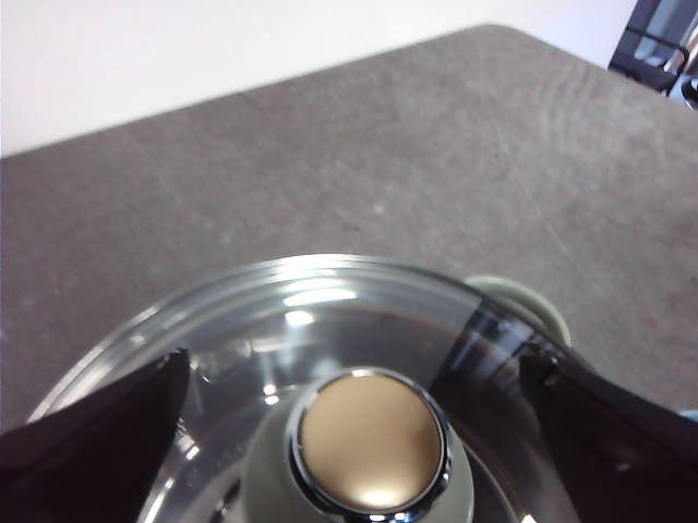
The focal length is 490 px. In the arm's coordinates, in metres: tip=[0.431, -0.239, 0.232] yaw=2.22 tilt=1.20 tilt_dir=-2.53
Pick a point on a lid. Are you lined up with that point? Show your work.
Lid: at (269, 327)
Where the gripper would land, going straight down: (353, 395)
Error right in the picture ~ -0.037 m
Error up in the picture ~ 0.079 m
Picture right, in the arm's axes = (cos(yaw), sin(yaw)) = (cos(2.22), sin(2.22)) = (-0.605, 0.797)
Picture up, in the arm's axes = (-sin(yaw), cos(yaw)) = (-0.797, -0.605)
Move = error right * picture right + error up * picture up = -0.037 * (-0.605, 0.797) + 0.079 * (-0.797, -0.605) = (-0.041, -0.077) m
New position = tip + move = (0.431, -0.239) + (-0.041, -0.077) = (0.390, -0.316) m
Distance to move = sqrt((-0.041)**2 + (-0.077)**2) = 0.087 m
Lined up (within 0.02 m)? 0.087 >= 0.02, so no
